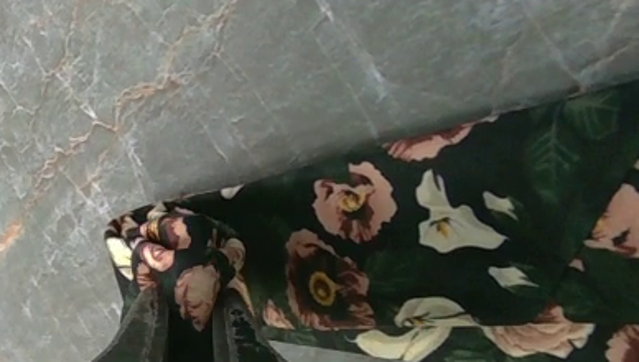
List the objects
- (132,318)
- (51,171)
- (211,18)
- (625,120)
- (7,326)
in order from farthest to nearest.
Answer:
(7,326)
(51,171)
(211,18)
(132,318)
(625,120)

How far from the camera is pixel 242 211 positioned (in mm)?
147

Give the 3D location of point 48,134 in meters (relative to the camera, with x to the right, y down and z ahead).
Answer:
(-0.080, -0.014, 0.200)

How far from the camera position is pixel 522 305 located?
4.42 inches

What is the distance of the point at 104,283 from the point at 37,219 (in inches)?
1.41

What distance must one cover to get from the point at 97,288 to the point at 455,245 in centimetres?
13.4

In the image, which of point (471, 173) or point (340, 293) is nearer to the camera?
point (471, 173)

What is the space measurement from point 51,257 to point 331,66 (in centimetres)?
14.0

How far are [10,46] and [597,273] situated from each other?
16.6cm

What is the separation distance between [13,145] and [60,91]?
0.132 ft

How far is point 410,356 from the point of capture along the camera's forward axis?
130 millimetres

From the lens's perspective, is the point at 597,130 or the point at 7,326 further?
the point at 7,326

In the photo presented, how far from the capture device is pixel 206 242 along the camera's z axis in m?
0.140

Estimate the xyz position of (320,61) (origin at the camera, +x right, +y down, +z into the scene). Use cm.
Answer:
(0.0, -2.1, 13.1)

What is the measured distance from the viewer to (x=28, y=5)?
184mm

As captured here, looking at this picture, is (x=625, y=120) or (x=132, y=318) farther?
(x=132, y=318)

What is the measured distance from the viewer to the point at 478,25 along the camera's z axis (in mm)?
111

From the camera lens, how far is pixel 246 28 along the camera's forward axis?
13.9 centimetres

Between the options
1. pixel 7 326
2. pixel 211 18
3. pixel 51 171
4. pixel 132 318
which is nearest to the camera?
pixel 132 318

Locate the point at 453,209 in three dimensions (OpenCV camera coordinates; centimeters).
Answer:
(2.0, 0.5, 11.5)

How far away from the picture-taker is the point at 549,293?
0.109 m

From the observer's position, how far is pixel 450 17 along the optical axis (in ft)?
0.372

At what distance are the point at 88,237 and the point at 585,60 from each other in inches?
5.90
